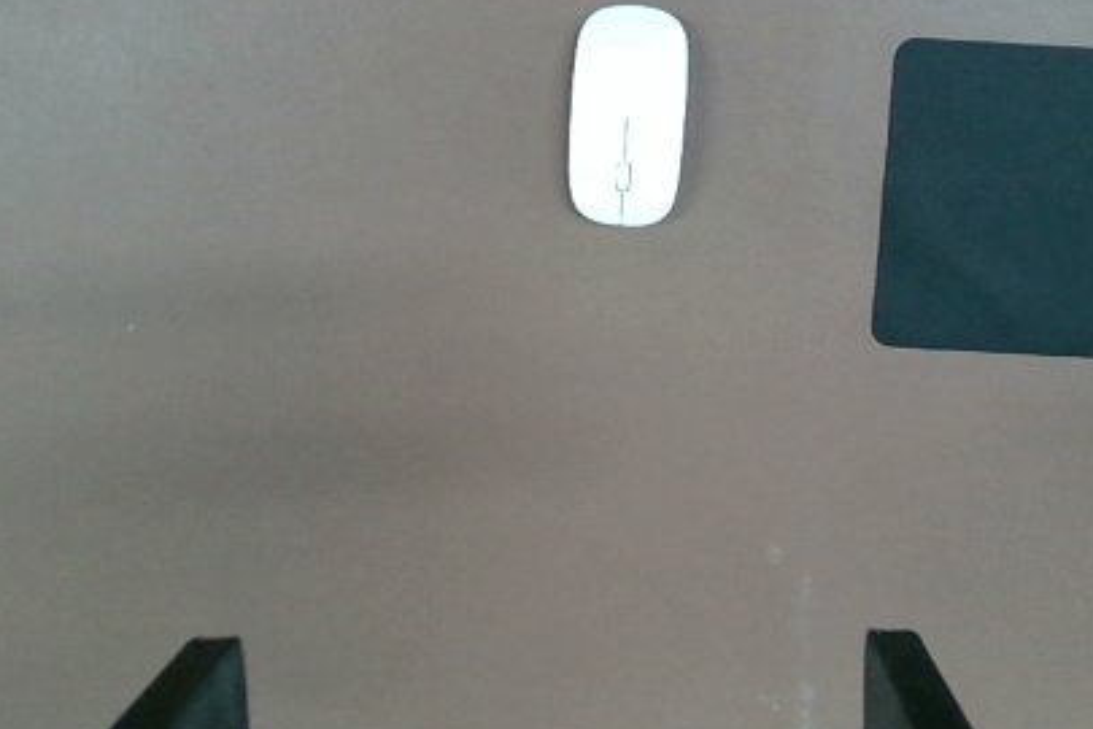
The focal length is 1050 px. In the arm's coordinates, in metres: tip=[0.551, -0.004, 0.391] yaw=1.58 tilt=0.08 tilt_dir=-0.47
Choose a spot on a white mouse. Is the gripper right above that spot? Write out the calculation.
White mouse: pixel (632, 49)
Spot straight below the gripper: (635, 253)
Gap right in the image ≈ 0.000 m
Gap up in the image ≈ 0.106 m
Image right, in the arm's axes = (cos(yaw), sin(yaw)) = (cos(1.58), sin(1.58)) = (-0.009, 1.000)
Image up, in the arm's axes = (-sin(yaw), cos(yaw)) = (-1.000, -0.009)
Move = gap right × image right + gap up × image up = 0.000 × (-0.009, 1.000) + 0.106 × (-1.000, -0.009) = (-0.106, -0.001) m
Goal = tip + move = (0.551, -0.004) + (-0.106, -0.001) = (0.445, -0.005) m
Length of the move = √((-0.106)² + (-0.001)²) = 0.106 m
Lined up (within 0.02 m)? 0.106 ≥ 0.02, so no
